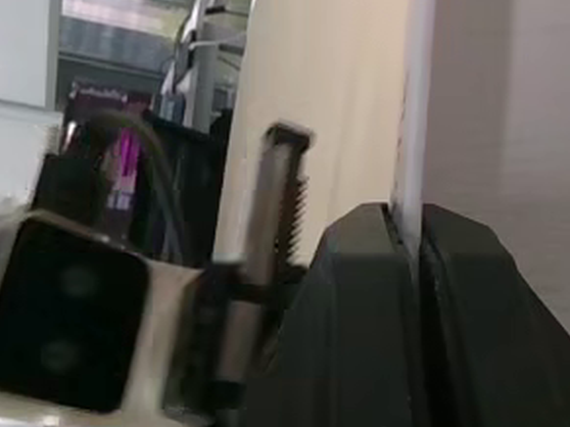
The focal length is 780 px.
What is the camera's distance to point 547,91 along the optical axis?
108mm

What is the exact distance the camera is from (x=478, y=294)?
72 millimetres

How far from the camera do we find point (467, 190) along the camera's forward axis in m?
0.104

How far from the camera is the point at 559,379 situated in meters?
0.065

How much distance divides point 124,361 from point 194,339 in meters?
0.018

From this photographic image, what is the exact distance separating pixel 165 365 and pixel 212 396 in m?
0.016

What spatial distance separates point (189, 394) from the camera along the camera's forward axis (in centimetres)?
19.1

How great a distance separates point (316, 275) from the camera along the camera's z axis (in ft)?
0.255

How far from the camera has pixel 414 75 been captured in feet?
0.294

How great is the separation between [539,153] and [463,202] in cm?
1.4

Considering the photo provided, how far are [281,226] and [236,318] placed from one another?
0.025 metres

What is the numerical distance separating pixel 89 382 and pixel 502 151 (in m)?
0.122

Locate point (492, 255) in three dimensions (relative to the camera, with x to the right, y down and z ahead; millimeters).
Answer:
(21, 4, 77)

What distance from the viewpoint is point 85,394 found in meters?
0.187

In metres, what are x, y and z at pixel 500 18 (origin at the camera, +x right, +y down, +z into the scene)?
(0.032, -0.029, 0.110)

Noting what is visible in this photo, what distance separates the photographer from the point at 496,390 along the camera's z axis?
63 millimetres

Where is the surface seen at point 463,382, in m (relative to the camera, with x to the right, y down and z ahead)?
(0.015, 0.014, 0.064)

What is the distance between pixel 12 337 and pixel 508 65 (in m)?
0.126
